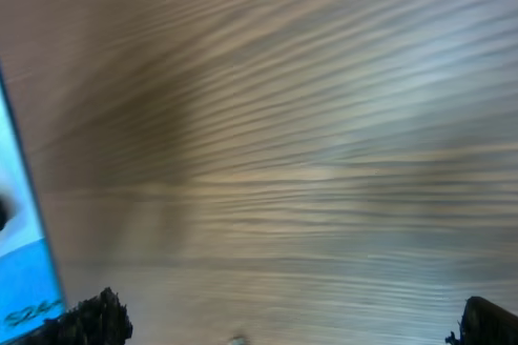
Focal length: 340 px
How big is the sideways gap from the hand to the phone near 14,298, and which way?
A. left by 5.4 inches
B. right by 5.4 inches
A

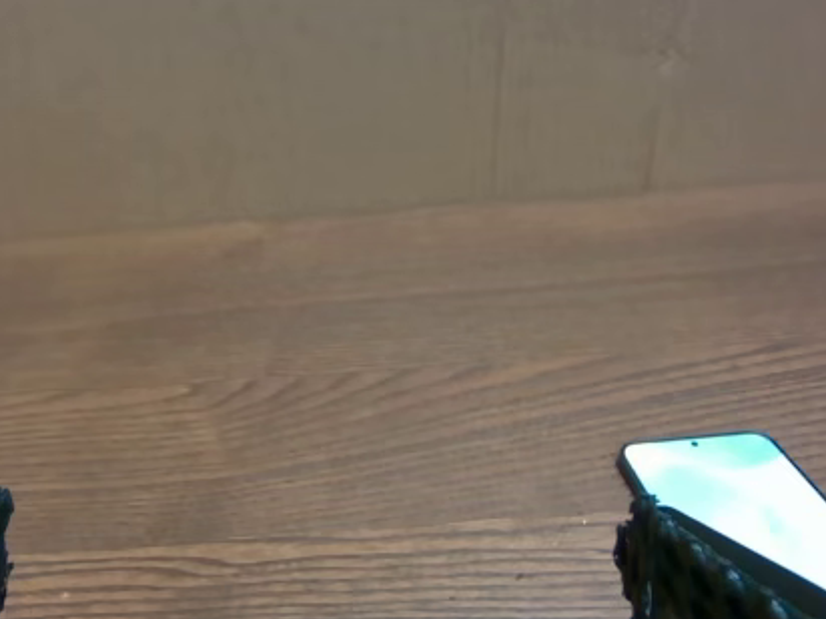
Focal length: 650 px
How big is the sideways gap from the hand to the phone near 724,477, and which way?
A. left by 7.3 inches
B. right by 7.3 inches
B

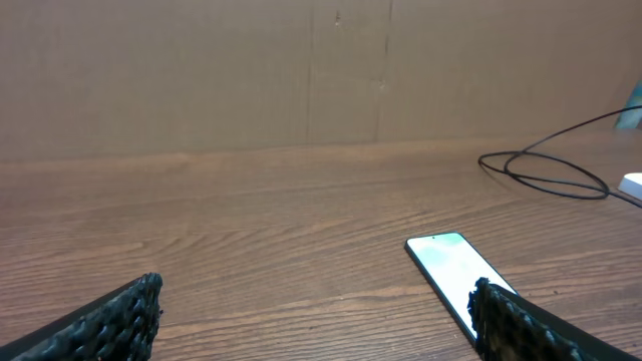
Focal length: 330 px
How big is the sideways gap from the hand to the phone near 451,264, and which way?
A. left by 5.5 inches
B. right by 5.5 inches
B

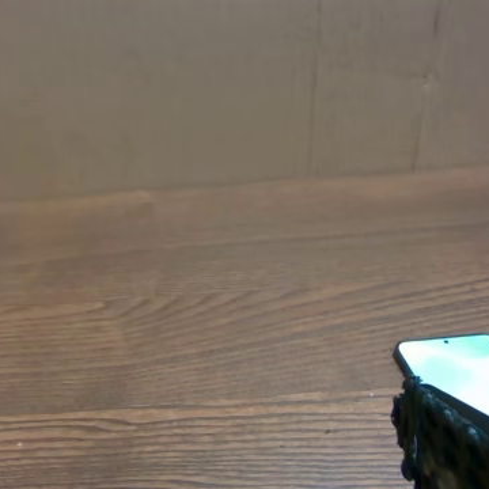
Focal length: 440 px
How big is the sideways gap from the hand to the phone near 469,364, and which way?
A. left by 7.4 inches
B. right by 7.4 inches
B

